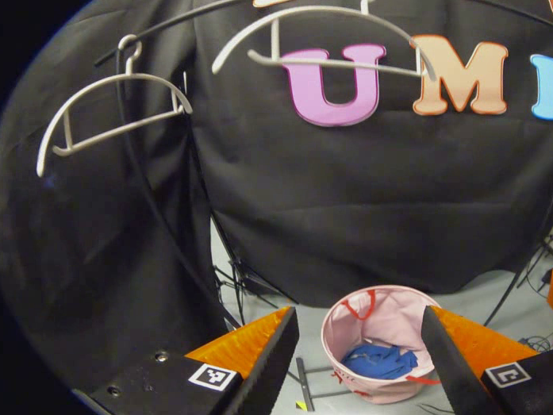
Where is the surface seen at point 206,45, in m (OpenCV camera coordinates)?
(-0.289, -0.586, 0.658)

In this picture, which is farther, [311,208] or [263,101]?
[311,208]

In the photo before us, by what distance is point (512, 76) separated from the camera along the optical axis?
40.4 cm

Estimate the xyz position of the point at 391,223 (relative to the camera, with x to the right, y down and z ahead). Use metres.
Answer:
(0.386, 0.062, 0.791)

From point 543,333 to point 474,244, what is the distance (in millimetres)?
714

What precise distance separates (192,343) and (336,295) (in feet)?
2.267

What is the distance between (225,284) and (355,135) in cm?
95.0

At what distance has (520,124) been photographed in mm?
475

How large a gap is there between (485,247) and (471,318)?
1.461 feet

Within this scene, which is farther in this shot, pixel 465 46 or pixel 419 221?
pixel 419 221

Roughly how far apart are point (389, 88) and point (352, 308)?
0.755 metres

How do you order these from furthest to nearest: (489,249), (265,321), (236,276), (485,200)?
(236,276) > (489,249) > (485,200) > (265,321)

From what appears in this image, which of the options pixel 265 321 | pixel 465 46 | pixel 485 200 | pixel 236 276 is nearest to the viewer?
pixel 265 321

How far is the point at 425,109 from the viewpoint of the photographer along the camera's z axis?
0.575 meters

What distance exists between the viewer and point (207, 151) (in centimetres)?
83.5

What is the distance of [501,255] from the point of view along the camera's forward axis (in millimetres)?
751

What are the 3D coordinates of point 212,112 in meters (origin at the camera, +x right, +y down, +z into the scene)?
(-0.232, -0.343, 0.767)

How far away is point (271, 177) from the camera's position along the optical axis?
2.718 ft

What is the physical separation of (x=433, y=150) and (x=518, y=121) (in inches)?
12.93

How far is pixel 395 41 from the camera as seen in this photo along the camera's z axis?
19.79 inches

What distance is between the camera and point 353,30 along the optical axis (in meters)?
0.526

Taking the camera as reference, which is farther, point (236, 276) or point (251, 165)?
point (236, 276)

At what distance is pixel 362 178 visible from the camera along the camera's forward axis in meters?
0.741
